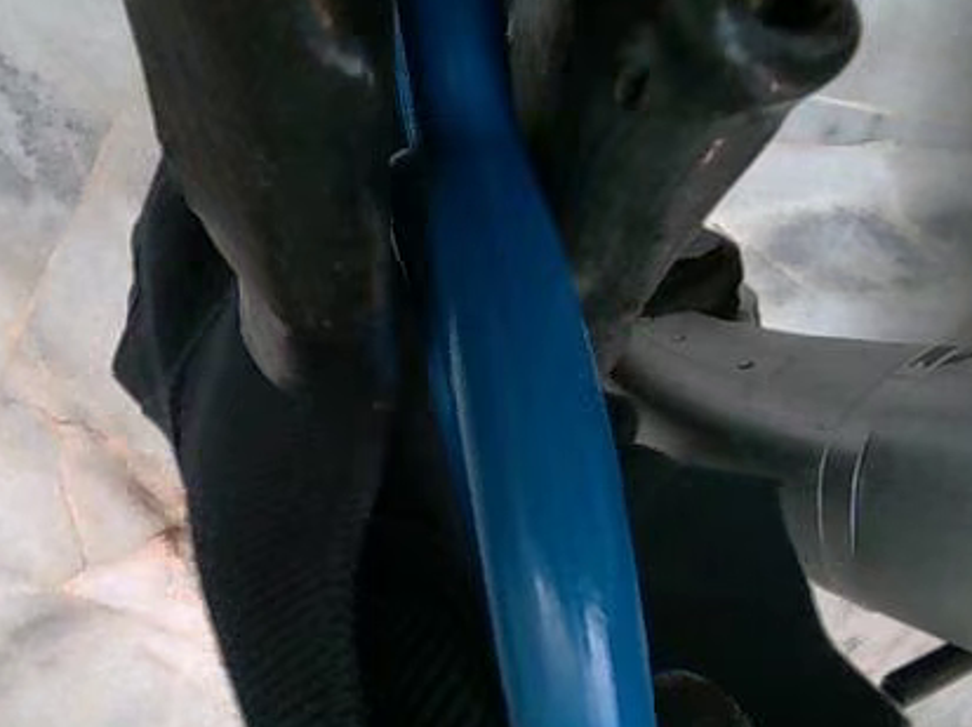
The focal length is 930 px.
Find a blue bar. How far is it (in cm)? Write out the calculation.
Pixel: (518, 474)
Endpoints: (455, 471), (614, 439)
Span in pixels = sqrt((614 - 455)^2 + (471 - 439)^2) = 162 px
Physical span ≈ 1.1 cm
Distance = focal length * physical span / span in pixels = 930 * 1.1 / 162 = 6.3 cm
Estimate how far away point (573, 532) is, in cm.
6.4
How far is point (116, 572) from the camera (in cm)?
94.3
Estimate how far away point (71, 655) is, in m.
0.994
